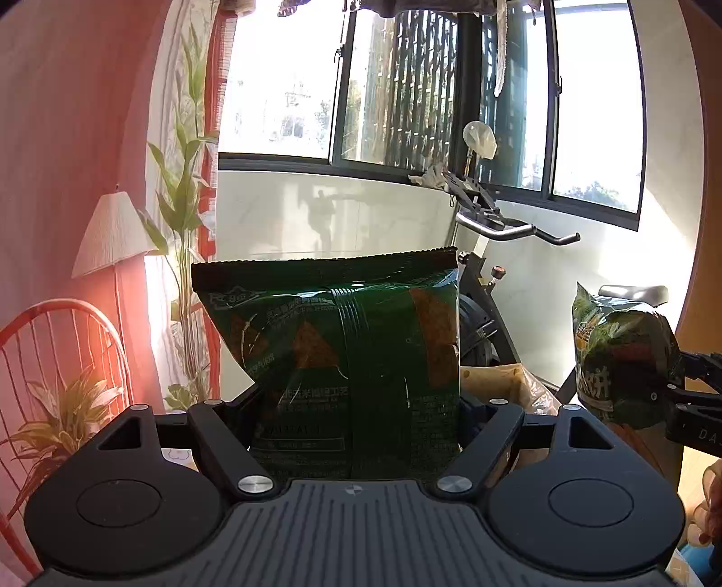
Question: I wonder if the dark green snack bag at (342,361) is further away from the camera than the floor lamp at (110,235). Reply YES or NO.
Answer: NO

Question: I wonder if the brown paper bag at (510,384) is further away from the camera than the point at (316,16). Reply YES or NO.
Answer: NO

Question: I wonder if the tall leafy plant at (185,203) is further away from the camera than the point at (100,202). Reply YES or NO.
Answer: YES

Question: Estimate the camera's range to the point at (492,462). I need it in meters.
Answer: 0.07 meters

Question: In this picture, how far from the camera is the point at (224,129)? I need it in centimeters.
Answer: 110 centimeters

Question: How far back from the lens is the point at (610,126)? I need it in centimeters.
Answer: 95 centimeters

